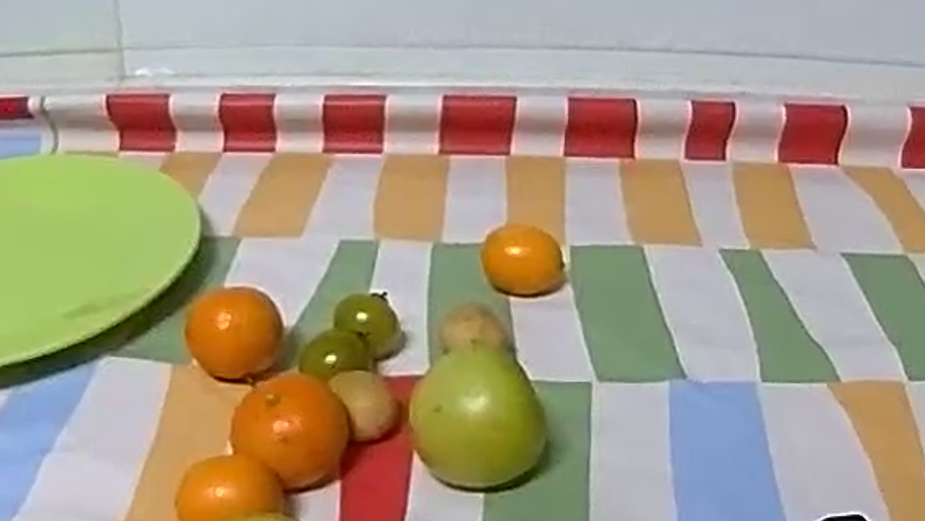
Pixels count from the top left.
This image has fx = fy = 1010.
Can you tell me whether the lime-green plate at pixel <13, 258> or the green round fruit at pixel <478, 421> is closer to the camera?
The green round fruit.

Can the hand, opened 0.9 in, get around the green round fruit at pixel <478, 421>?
No.

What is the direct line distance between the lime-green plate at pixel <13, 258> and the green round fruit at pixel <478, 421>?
Approx. 29 cm.

